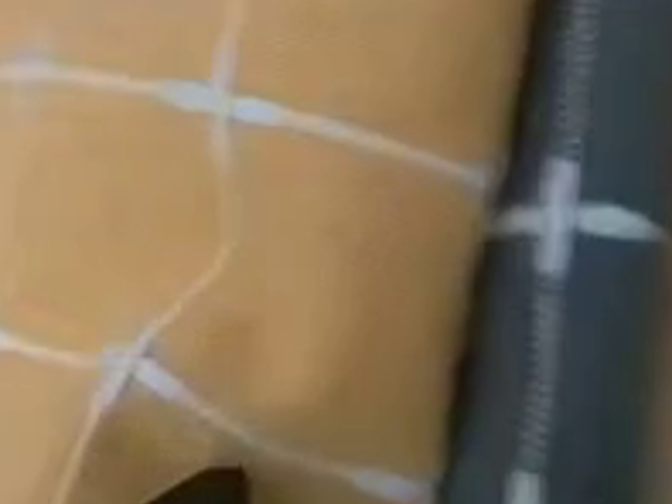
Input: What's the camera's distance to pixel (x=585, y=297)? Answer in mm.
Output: 110 mm from the camera.
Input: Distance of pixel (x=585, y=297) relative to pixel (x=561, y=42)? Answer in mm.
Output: 27 mm or so.
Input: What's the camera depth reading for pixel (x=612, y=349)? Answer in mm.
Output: The depth is 109 mm.
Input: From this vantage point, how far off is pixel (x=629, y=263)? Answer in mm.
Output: I'd say 110 mm.
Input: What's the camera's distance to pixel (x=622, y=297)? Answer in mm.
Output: 109 mm.
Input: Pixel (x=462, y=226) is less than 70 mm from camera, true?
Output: No.
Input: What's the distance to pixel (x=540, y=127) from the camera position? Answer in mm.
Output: Looks like 116 mm.
